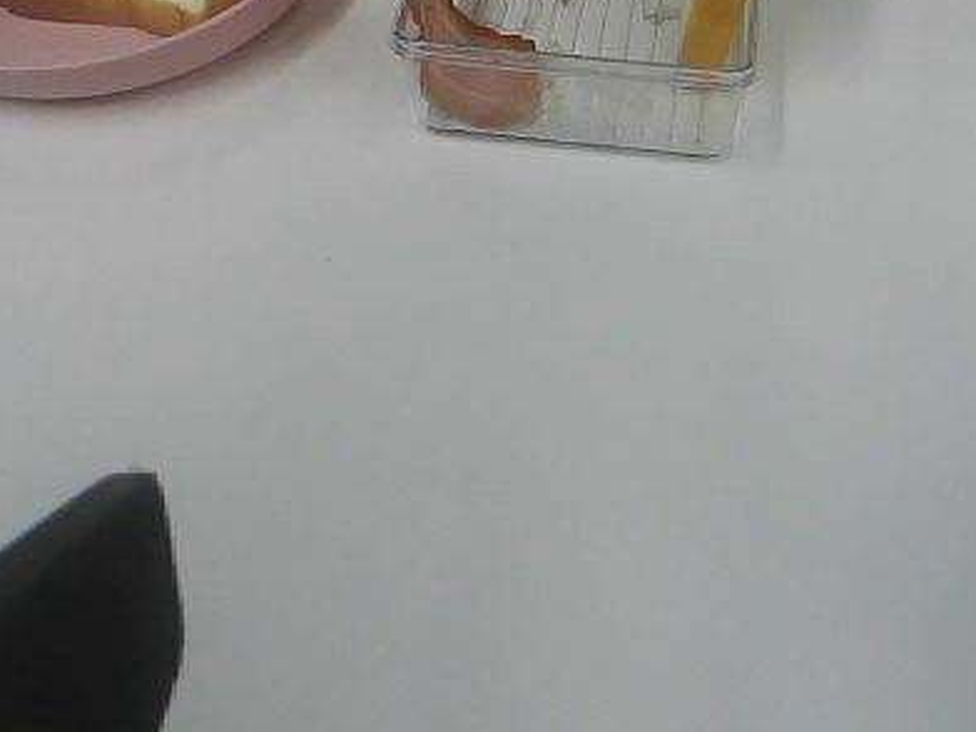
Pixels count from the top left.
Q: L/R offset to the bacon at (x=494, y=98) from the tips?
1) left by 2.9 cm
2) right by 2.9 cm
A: 1)
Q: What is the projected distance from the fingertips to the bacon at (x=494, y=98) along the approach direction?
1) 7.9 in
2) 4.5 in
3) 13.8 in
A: 3)
